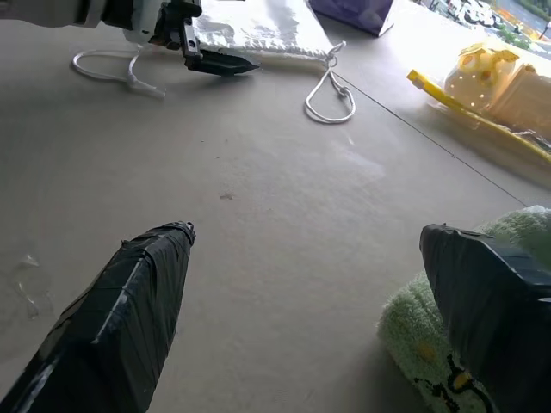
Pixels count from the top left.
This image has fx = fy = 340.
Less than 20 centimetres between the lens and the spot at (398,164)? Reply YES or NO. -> NO
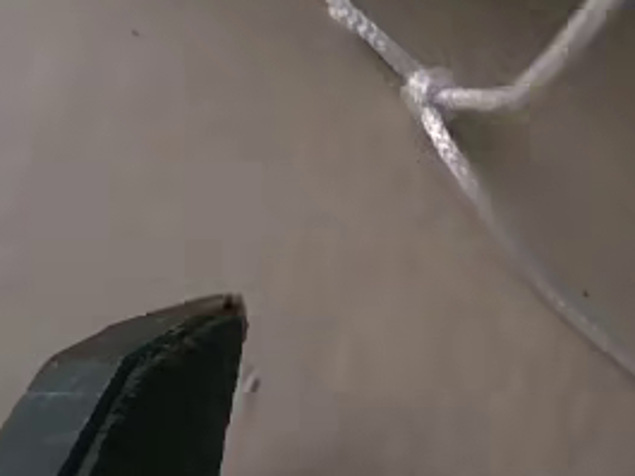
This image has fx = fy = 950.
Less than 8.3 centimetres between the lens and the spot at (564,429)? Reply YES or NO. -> NO
